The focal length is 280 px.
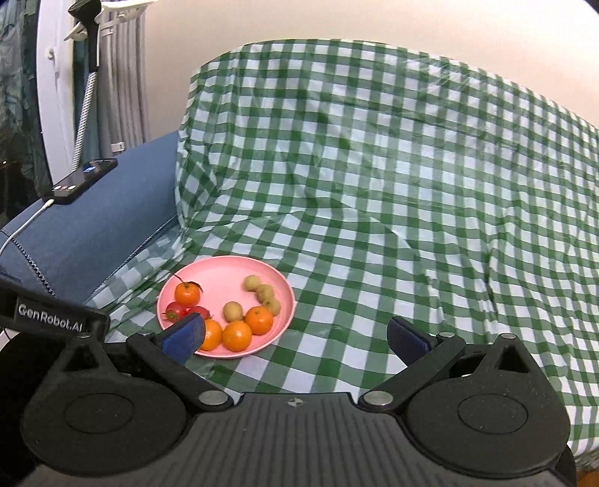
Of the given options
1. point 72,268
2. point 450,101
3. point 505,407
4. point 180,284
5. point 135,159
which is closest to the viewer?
point 505,407

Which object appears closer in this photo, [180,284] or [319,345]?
[319,345]

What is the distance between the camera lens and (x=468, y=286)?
1.540 feet

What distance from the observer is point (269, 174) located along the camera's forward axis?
0.677m

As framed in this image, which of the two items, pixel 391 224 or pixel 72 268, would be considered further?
pixel 391 224

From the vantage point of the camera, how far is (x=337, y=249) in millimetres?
538

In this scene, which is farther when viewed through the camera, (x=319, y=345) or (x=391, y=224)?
(x=391, y=224)

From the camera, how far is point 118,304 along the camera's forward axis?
34.5cm

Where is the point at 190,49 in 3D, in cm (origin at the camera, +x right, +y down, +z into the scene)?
(-39.0, -73.0, 76.9)

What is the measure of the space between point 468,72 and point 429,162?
0.304m

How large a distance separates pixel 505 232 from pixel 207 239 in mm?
667

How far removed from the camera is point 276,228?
58.0 centimetres

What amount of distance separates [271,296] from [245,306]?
0.042 metres

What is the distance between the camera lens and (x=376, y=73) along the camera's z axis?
0.591 meters

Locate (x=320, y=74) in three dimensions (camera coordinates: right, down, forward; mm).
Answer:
(59, -452, 616)

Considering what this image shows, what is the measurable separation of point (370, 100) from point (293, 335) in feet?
1.915

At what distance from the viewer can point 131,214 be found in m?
0.412

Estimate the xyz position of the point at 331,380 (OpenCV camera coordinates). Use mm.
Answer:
(41, 157, 313)

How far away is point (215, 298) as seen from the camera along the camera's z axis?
0.406 m

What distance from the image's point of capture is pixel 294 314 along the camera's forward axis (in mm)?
370

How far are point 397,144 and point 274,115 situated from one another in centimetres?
32.1

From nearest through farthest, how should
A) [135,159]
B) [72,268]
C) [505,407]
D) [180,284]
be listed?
1. [505,407]
2. [72,268]
3. [180,284]
4. [135,159]

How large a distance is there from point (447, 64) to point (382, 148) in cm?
32.5
